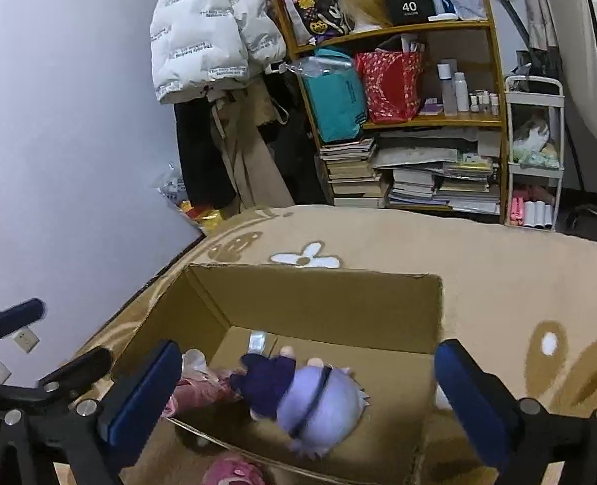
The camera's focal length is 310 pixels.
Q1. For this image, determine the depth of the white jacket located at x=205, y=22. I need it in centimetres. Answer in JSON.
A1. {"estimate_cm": 70.7}

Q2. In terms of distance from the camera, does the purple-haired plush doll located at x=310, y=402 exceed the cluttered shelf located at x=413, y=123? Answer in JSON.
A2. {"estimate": false}

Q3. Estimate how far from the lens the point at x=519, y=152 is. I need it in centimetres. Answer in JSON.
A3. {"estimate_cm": 75.1}

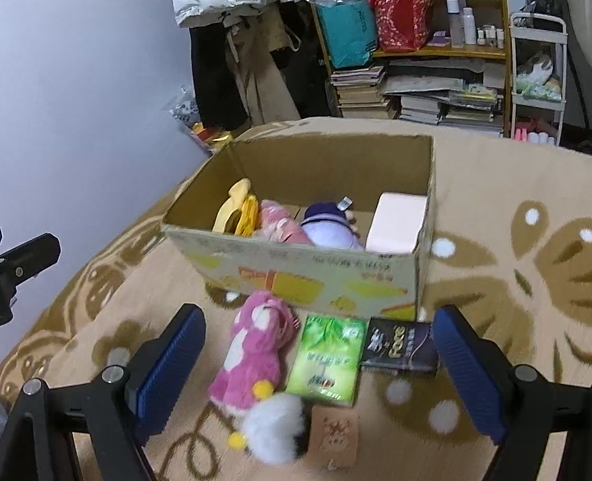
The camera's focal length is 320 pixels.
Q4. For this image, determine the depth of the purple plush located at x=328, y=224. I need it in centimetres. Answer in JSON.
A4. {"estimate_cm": 31.8}

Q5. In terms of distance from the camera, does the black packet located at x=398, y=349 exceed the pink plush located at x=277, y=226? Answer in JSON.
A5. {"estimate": false}

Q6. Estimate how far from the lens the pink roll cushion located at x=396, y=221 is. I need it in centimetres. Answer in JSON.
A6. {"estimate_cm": 28.2}

